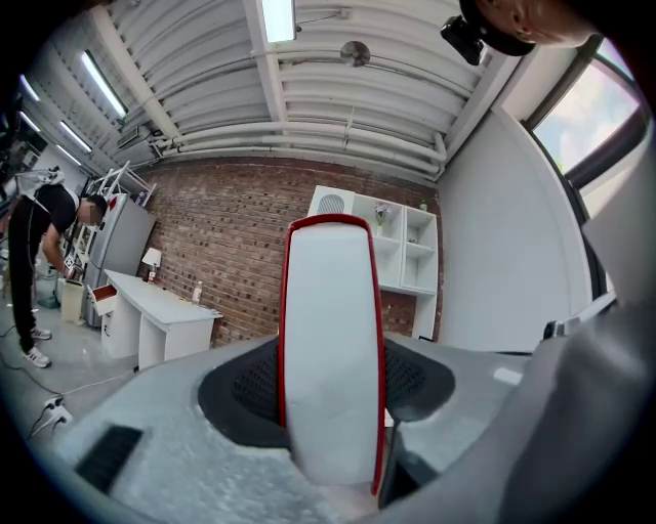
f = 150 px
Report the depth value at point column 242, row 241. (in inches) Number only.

53.1

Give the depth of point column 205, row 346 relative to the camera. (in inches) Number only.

38.4

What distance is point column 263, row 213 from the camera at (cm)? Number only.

142.5

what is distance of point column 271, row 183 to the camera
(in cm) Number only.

152.2

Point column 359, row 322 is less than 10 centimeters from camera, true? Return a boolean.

True

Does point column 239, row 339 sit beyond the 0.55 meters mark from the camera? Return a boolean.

True

